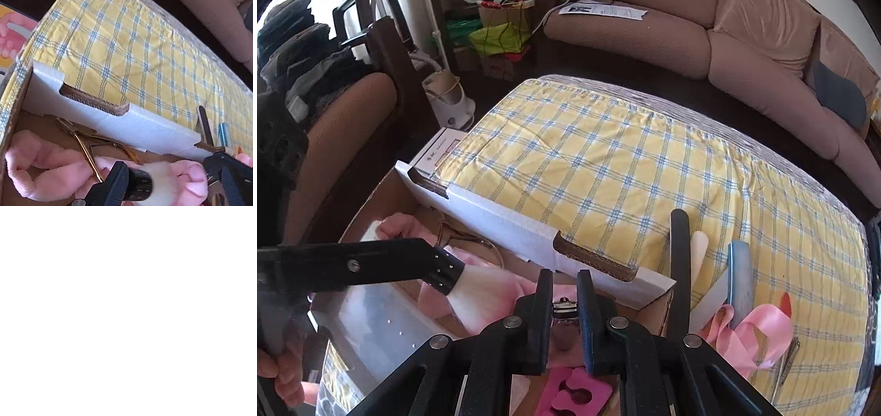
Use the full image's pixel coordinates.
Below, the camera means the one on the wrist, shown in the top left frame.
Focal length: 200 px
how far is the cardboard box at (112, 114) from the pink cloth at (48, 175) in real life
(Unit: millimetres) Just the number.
66

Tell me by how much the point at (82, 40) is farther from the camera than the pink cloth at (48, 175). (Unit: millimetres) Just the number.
105

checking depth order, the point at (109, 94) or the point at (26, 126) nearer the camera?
point at (26, 126)

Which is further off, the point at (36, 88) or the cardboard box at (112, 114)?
cardboard box at (112, 114)

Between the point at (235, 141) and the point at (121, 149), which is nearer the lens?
point at (121, 149)

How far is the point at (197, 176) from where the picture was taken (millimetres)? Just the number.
182

